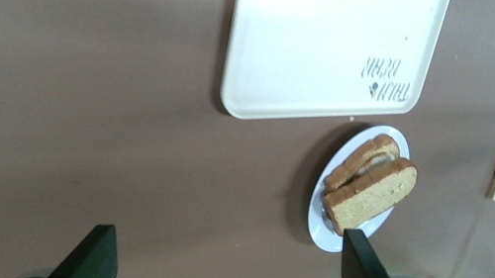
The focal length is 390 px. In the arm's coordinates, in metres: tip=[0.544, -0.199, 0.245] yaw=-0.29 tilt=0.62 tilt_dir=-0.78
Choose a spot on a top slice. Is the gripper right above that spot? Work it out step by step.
Top slice: pixel (374, 194)
Spot straight below the gripper: (100, 92)
Offset right in the image ≈ 0.328 m
Offset up in the image ≈ -0.200 m
Image right, in the arm's axes = (cos(yaw), sin(yaw)) = (cos(-0.29), sin(-0.29)) = (0.958, -0.286)
Image up, in the arm's axes = (-sin(yaw), cos(yaw)) = (0.286, 0.958)
Move = offset right × image right + offset up × image up = 0.328 × (0.958, -0.286) + (-0.200) × (0.286, 0.958) = (0.257, -0.285) m
New position = tip + move = (0.544, -0.199) + (0.257, -0.285) = (0.801, -0.484) m
Distance to move = √(0.257² + (-0.285)²) = 0.384 m
Lined up (within 0.02 m)? 0.384 ≥ 0.02, so no
